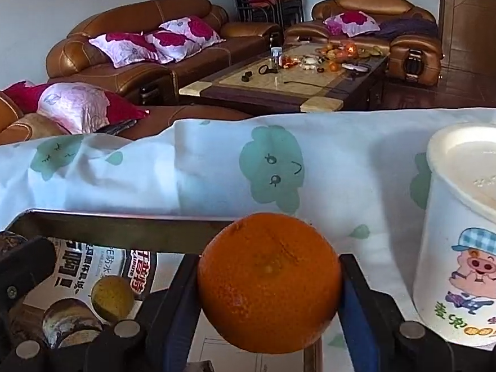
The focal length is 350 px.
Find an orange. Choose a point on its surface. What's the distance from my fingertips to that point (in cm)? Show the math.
Where the fingertips would meet: pixel (268, 268), depth: about 12.9 cm
Orange: pixel (269, 277), depth: about 9.3 cm
Ahead = object depth - fingertip depth = 9.3 - 12.9 = -3.6 cm
Right of the fingertips: about 0.0 cm
Down from the fingertips: about -0.8 cm
Total distance = sqrt(ahead^2 + right^2 + down^2) = sqrt((-3.6)^2 + 0.0^2 + (-0.8)^2) = 3.7 cm
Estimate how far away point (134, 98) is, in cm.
192.1
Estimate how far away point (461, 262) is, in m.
0.131
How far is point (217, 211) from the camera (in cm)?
22.4
